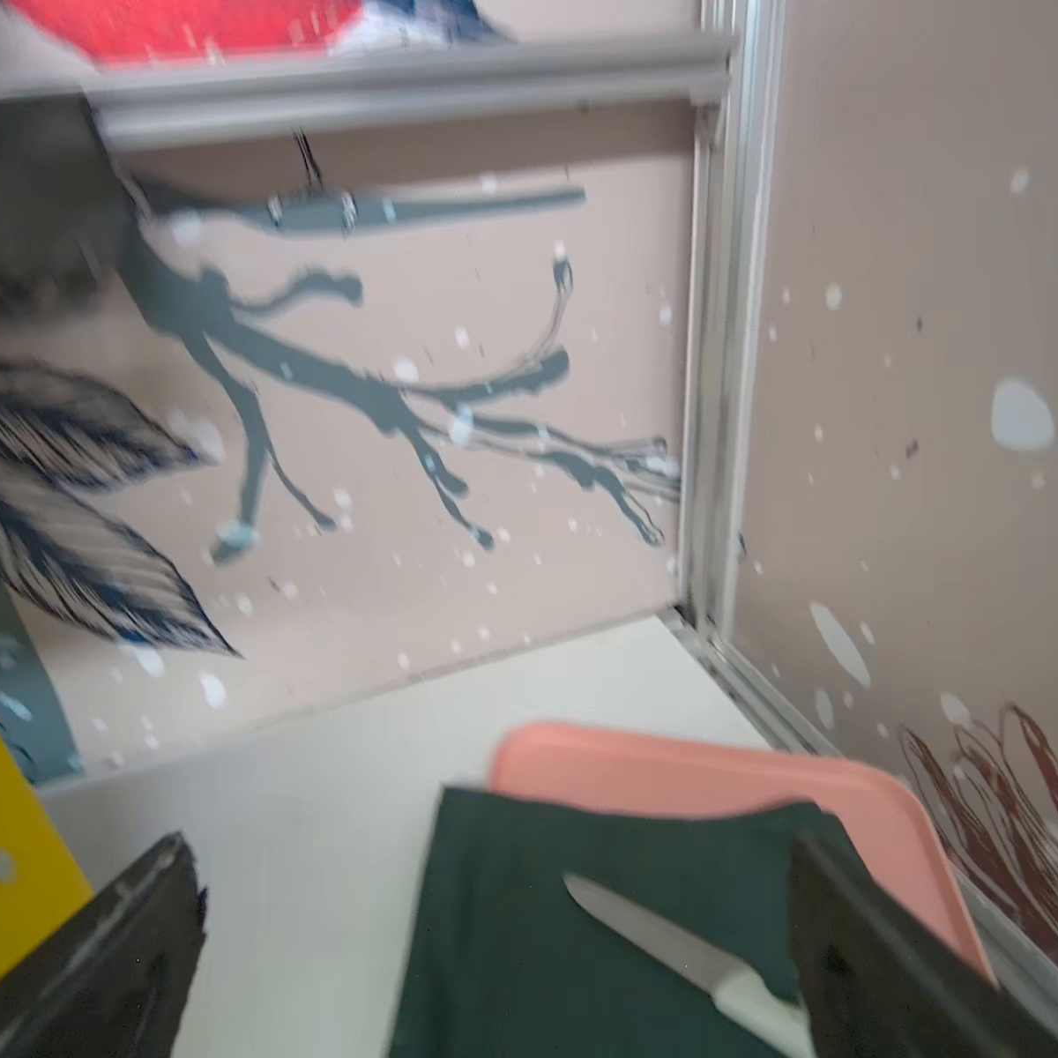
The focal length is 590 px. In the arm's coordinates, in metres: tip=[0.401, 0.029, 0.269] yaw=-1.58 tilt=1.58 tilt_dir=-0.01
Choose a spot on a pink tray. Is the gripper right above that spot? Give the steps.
Pink tray: pixel (591, 769)
Going straight down, the gripper lands: below the image
Gap right in the image ≈ 0.055 m
Gap up in the image ≈ 0.243 m
Image right, in the arm's axes = (cos(yaw), sin(yaw)) = (cos(-1.58), sin(-1.58)) = (-0.009, -1.000)
Image up, in the arm's axes = (-sin(yaw), cos(yaw)) = (1.000, -0.009)
Move = gap right × image right + gap up × image up = 0.055 × (-0.009, -1.000) + 0.243 × (1.000, -0.009) = (0.243, -0.057) m
Target = tip + move = (0.401, 0.029) + (0.243, -0.057) = (0.644, -0.028) m
Length of the move = √(0.243² + (-0.057)²) = 0.250 m
Lined up (within 0.02 m)? 0.250 ≥ 0.02, so no
